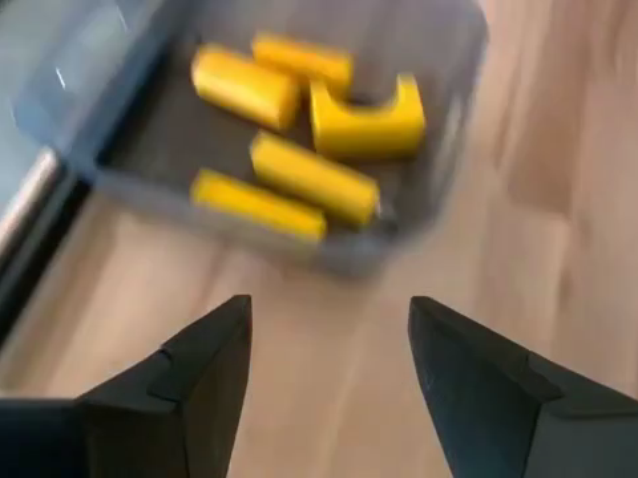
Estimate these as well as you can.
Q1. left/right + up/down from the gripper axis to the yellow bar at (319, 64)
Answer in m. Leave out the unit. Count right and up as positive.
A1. [0.002, 0.068]

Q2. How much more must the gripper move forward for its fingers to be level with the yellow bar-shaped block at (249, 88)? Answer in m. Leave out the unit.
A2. 0.174

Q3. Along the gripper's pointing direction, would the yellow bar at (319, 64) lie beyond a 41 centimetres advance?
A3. No

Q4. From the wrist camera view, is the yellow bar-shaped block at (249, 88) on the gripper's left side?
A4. Yes

